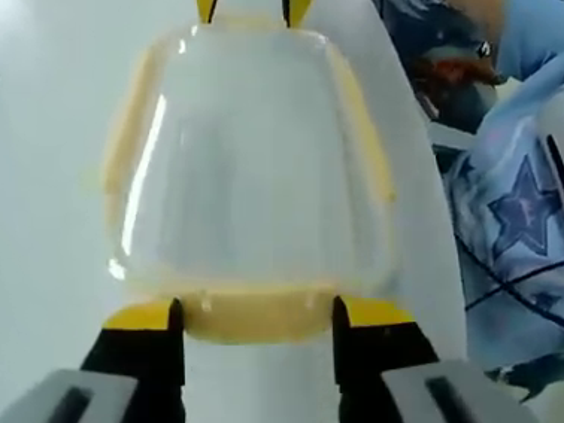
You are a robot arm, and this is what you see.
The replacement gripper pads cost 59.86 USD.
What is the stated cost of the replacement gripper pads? The replacement gripper pads cost 59.86 USD.
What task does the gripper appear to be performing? Handling a clear container
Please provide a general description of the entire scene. A gripper with black and yellow fingers is positioned at a clear, shallow container with a pale yellowish rim, above a smooth white surface. On the right, beyond the edge of the surface, there is light blue fabric with a dark star on it, along with dark cables.
Need depth of the box located at [245, 163] from the camera. I need it in metres. Number only. 0.232
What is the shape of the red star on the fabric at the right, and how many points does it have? The star is dark blue, with five points.
